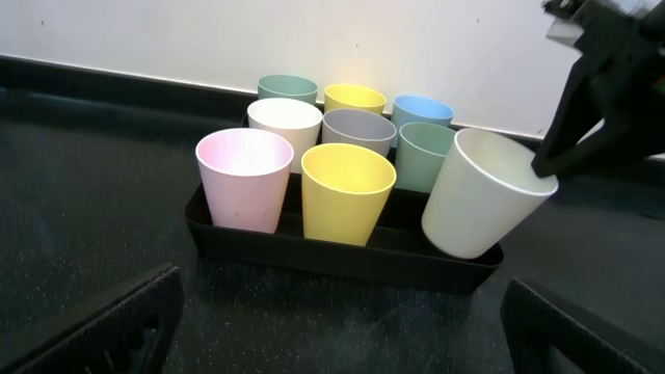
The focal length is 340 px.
Q: Tell me how far it is between the black tray at (343, 264) and the yellow cup at (346, 192).
A: 6.7cm
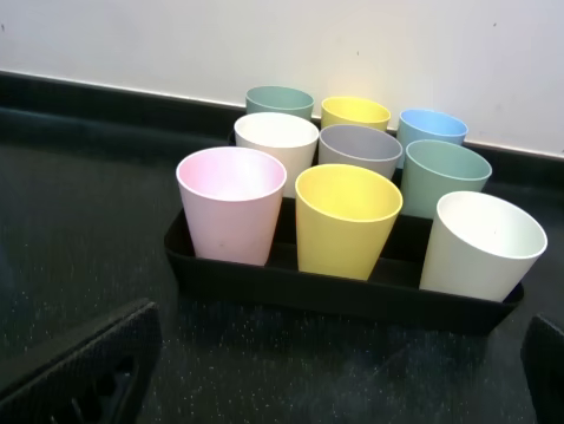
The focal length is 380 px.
Q: Tell me how far it is between the tray at (342, 295) and the pink cup at (233, 204).
A: 10.0cm
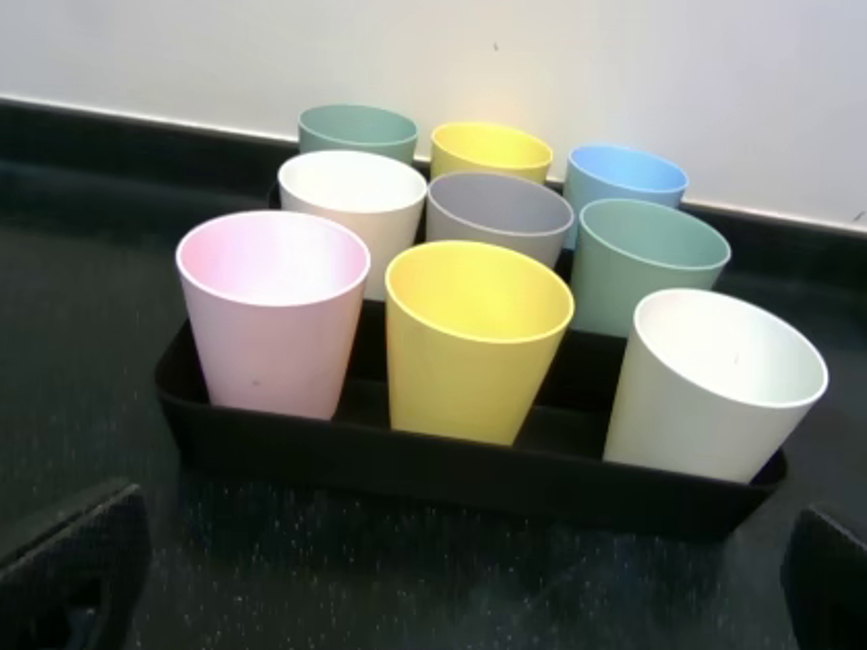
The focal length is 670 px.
Q: Tell me how far it is between the pink cup at (276, 311) and the black tray at (468, 483).
A: 10.6cm
